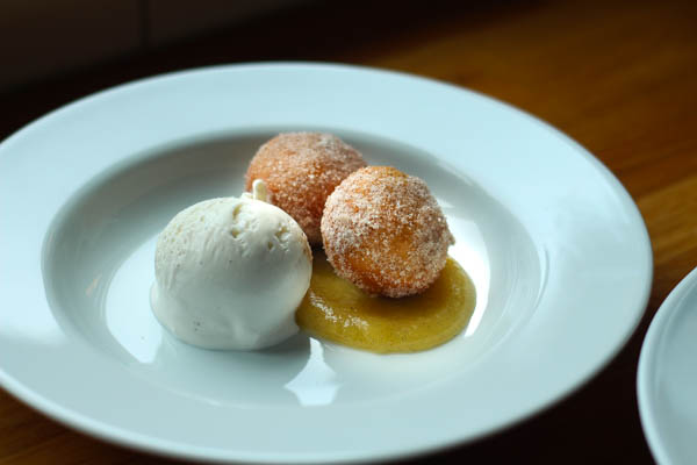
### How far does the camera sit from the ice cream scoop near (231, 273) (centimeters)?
39.1 cm

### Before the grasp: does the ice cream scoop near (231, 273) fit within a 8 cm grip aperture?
Yep

